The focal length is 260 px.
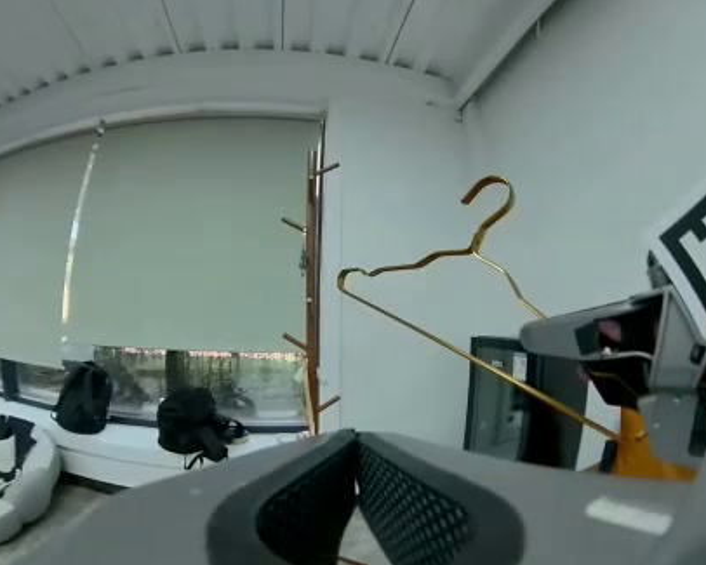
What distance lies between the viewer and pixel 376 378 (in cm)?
139.7

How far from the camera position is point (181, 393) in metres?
1.21

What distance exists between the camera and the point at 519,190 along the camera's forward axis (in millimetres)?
1364

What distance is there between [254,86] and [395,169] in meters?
1.12

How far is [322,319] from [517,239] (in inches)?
47.16

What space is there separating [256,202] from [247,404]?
1344 mm

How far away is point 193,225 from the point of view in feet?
4.91

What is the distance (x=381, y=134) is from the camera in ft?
5.36

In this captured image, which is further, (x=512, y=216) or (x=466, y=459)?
(x=512, y=216)

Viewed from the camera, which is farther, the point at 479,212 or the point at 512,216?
the point at 479,212

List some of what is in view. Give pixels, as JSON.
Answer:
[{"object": "hanger", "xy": [456, 346]}, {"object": "stand", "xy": [313, 296]}]

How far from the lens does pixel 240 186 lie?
159.4 centimetres

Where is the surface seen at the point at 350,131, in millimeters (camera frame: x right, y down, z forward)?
(-14, -983, 1589)

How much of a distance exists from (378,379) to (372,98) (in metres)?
1.87

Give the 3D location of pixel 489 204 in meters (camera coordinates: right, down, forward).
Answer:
(0.890, -0.521, 1.594)

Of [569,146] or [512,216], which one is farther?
[512,216]

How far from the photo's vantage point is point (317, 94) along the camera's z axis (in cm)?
160.2

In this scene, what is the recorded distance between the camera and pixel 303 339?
1.53 m
